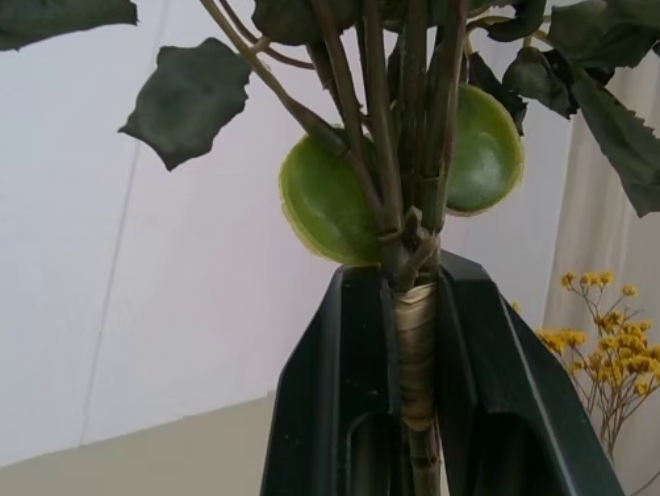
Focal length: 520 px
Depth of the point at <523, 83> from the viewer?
Around 0.111m
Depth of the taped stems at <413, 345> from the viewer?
Around 0.085m
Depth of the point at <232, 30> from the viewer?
Around 0.099m
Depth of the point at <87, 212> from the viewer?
Around 0.594m
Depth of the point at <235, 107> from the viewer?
Around 0.095m
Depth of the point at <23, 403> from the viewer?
Around 0.565m
